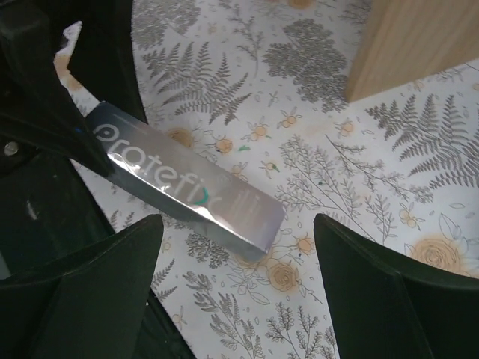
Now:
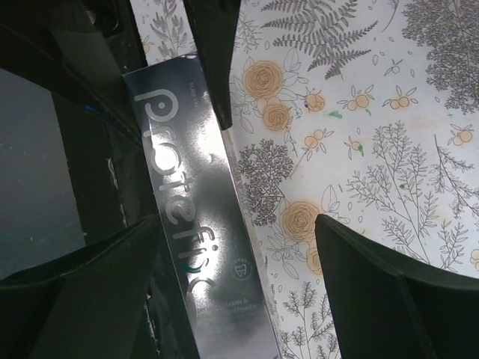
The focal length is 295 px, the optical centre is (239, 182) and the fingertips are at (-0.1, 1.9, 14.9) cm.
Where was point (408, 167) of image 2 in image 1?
[317, 166]
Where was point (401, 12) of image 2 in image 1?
[261, 61]
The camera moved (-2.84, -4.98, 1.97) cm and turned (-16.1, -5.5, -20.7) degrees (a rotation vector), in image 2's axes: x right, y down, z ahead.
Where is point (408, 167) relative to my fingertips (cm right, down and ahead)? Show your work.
In image 1: (317, 166)
Lens distortion: small
With the camera's turn undone = (317, 166) rotated by (16.1, 5.5, 20.7) degrees = (368, 116)
Disparity in y = 116 - 167 = -51 px
Pixels from centre = 116 - 182 = -66 px
Depth = (focal length * move down - pixels from centre * move ahead) / disparity = (295 * (-4.98) - (-66) * 1.97) / (-51) = (-1469.1 - (-130.02)) / (-51) = -1339.08 / (-51) = 26.3 cm
Right of the camera = (x - centre x) * depth / focal length = (408 - 239) * 26.3 / 295 = 15.1 cm
Down from the camera = (y - centre y) * depth / focal length = (167 - 182) * 26.3 / 295 = -1.3 cm
Offset = (right, down, depth) - fingertips = (15.1, -1.3, 26.3) - (-0.1, 1.9, 14.9) = (15.2, -3.2, 11.4) cm
Between the fingers? no
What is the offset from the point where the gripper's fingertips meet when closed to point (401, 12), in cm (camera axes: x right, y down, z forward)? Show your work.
In image 1: (261, 61)
Lens distortion: small
With the camera's turn undone = (261, 61) rotated by (16.1, 5.5, 20.7) degrees = (362, -28)
Disparity in y = -28 - 12 = -40 px
Pixels from centre = -28 - 182 = -210 px
Depth = (focal length * move down - pixels from centre * move ahead) / disparity = (295 * (-4.98) - (-210) * 1.97) / (-40) = (-1469.1 - (-413.7)) / (-40) = -1055.4 / (-40) = 26.4 cm
Right of the camera ~ 14.7 cm
Down from the camera ~ -15.5 cm
Offset = (right, down, depth) - fingertips = (14.7, -15.5, 26.4) - (-0.1, 1.9, 14.9) = (14.8, -17.4, 11.5) cm
Between the fingers? no
